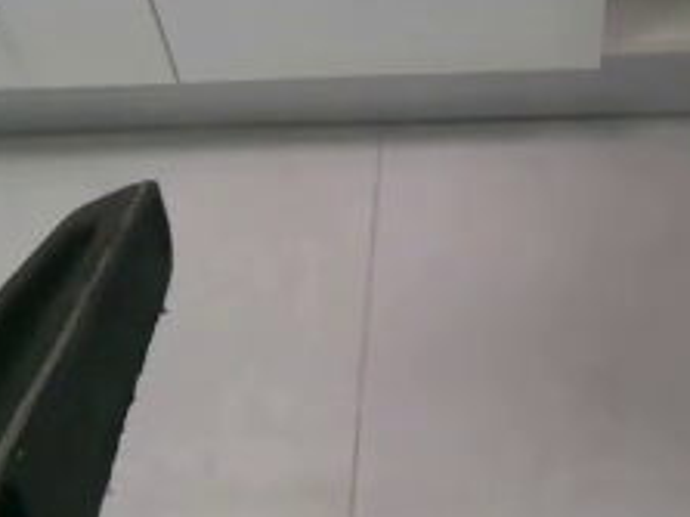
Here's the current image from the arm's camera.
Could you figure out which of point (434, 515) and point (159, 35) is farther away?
point (159, 35)
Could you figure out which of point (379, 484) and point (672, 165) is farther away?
point (672, 165)
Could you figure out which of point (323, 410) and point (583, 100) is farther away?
point (583, 100)
